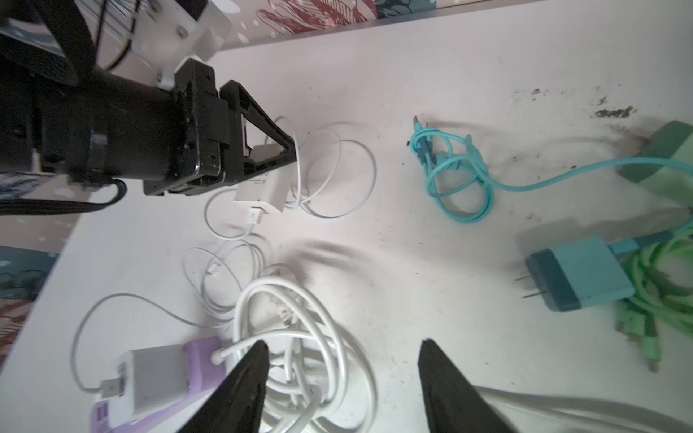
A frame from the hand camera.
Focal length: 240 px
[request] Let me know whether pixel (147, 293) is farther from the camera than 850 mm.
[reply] No
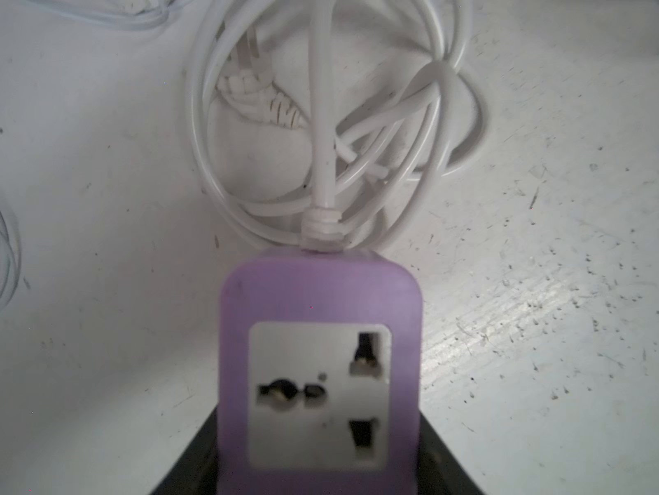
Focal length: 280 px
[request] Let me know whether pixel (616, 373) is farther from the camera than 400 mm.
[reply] No
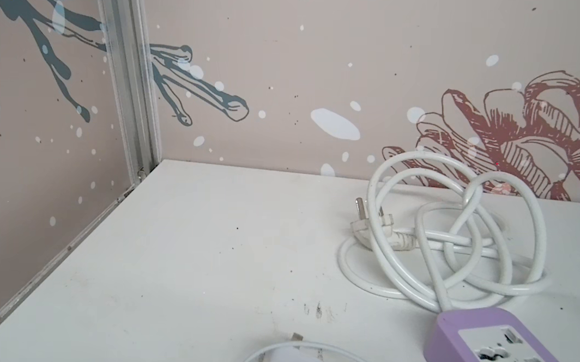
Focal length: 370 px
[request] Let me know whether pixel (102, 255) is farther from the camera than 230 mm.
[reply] Yes
